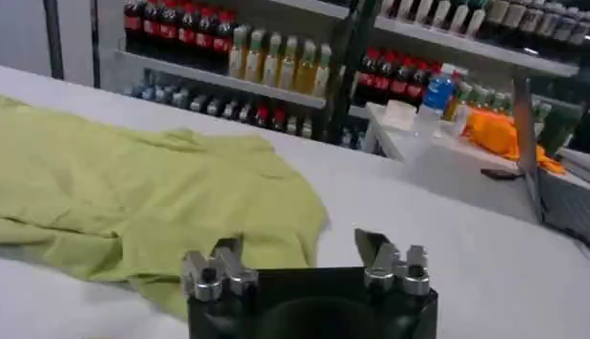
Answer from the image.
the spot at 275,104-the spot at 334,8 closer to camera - the spot at 334,8
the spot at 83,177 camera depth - 362 millimeters
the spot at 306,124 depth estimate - 1466 millimeters
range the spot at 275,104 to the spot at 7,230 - 1304 millimeters
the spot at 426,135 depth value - 888 millimeters
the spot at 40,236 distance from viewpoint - 255 millimeters
